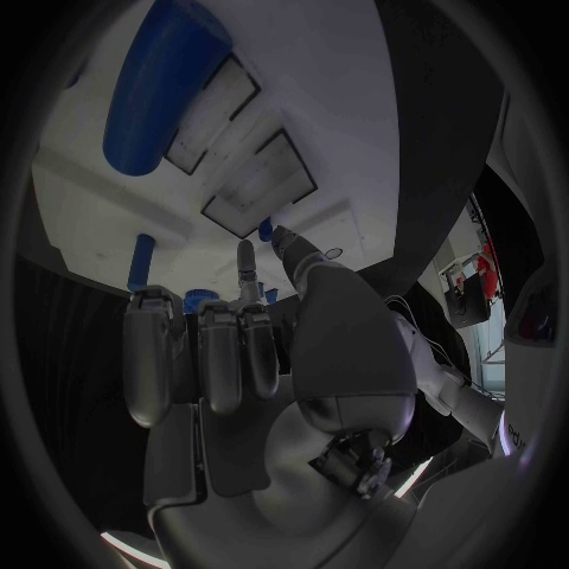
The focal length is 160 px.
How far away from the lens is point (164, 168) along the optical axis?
2.99 inches

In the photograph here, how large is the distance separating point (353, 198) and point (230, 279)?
0.581 feet

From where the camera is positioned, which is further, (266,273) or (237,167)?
(266,273)

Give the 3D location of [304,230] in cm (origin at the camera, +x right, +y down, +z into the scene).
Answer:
(2.3, -4.2, 15.1)

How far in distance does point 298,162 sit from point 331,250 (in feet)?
0.41

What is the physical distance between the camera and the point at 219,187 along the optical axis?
8.1cm

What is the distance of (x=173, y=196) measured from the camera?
95mm

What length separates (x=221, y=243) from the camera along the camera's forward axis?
0.15 m

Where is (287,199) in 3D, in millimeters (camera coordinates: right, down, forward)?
(4, -43, 97)

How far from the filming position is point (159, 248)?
0.12m

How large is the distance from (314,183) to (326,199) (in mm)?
41

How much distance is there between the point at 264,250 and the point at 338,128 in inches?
4.72

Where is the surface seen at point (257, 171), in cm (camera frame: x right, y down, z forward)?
(-1.3, -5.0, 7.9)

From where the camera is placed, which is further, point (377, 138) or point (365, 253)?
point (365, 253)

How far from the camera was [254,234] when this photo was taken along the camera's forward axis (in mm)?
149

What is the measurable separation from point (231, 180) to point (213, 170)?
0.069ft

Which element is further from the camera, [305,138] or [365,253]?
[365,253]

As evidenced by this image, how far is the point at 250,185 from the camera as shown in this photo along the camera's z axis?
8.6 centimetres

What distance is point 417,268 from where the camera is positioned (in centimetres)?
30.4

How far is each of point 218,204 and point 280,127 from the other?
5.3 centimetres

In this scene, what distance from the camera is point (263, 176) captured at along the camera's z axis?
0.267ft

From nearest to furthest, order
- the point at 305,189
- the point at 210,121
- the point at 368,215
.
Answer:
the point at 210,121, the point at 305,189, the point at 368,215

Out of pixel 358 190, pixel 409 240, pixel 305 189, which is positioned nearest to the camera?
pixel 305 189
